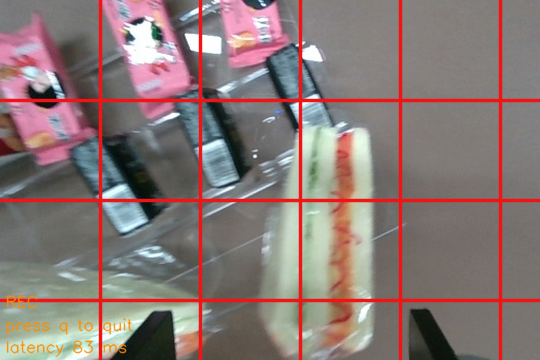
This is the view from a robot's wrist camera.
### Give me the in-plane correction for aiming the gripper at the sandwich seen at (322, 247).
0.010 metres right; 0.003 metres up

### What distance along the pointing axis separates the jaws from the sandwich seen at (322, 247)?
0.073 metres

